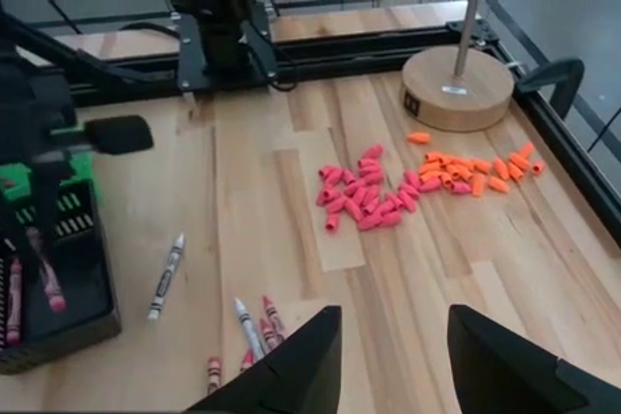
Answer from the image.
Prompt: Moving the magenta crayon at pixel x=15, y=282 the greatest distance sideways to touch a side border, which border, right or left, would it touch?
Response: right

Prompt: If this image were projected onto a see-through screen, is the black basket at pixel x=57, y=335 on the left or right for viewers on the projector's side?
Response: left

